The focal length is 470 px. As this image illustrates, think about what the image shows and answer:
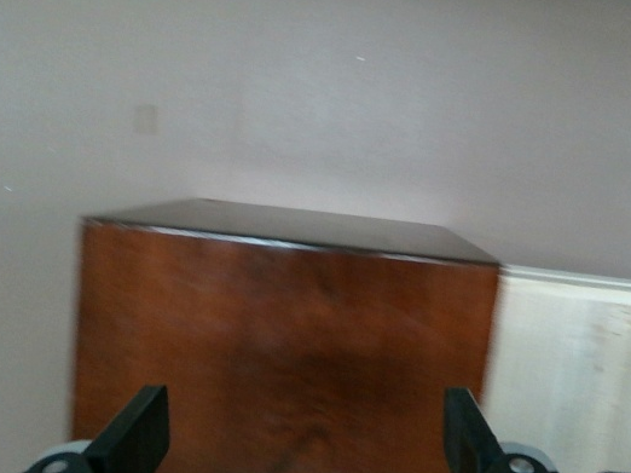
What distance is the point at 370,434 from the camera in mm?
292

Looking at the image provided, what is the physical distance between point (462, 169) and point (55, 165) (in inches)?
16.62

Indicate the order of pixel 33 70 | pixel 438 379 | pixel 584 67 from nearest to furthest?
pixel 438 379, pixel 584 67, pixel 33 70

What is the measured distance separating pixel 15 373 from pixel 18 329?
0.165 ft

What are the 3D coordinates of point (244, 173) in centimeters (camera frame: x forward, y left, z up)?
(48.3, 7.2, 6.5)

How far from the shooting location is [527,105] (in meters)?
0.451

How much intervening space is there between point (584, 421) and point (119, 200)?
48.2 centimetres

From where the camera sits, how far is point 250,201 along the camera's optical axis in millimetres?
487

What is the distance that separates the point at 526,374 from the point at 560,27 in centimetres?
33.0

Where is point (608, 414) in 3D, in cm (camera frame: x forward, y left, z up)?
(37.5, -24.0, -14.5)

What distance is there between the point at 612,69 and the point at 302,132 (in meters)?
0.312

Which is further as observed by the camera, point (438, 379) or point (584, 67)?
point (584, 67)

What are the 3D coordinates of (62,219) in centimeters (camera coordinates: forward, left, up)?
(50.5, 26.8, 1.8)

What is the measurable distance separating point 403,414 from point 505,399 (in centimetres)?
13.3

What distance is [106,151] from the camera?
0.491 metres

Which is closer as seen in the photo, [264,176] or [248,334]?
[248,334]

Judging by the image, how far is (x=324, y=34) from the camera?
457 millimetres

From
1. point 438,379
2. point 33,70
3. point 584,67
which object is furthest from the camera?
point 33,70

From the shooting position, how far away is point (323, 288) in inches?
11.08

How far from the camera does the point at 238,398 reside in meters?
0.294

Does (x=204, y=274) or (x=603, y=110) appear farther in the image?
(x=603, y=110)

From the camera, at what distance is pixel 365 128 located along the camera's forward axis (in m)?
0.467

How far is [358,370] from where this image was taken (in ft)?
0.941
